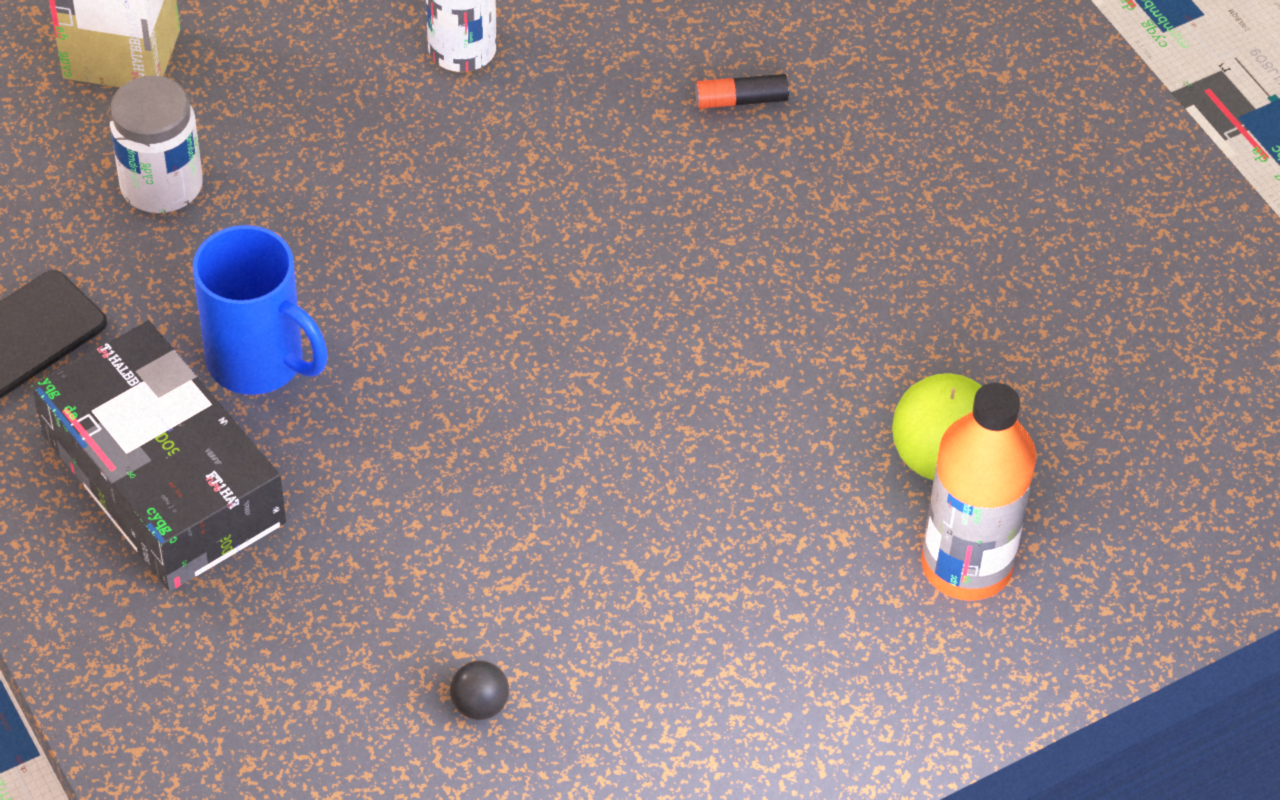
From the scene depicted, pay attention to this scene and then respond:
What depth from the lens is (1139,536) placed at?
2.332m

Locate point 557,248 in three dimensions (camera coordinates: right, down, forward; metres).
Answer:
(-0.062, -0.113, 2.473)

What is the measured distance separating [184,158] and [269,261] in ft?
0.433

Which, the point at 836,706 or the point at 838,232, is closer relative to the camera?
the point at 836,706

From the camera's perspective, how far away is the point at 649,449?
2.366 meters

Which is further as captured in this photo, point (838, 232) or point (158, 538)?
point (838, 232)

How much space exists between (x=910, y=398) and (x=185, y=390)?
507 millimetres

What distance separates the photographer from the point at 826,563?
7.586 feet

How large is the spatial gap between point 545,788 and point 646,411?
0.318m

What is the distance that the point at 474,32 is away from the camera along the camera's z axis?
2536mm

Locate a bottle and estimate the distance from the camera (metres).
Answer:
(979, 497), 2.196 metres

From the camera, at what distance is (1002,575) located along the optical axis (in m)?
2.284

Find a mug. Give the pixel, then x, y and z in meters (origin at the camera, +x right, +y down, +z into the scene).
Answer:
(252,311), at (-0.270, -0.062, 2.310)

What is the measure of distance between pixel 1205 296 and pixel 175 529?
78.2 centimetres

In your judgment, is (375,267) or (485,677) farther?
(375,267)

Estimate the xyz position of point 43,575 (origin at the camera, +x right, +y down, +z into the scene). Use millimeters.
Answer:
(-412, 121, 2292)

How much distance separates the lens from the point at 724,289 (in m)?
2.454

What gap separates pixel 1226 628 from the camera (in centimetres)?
228.8

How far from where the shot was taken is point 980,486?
2.189m
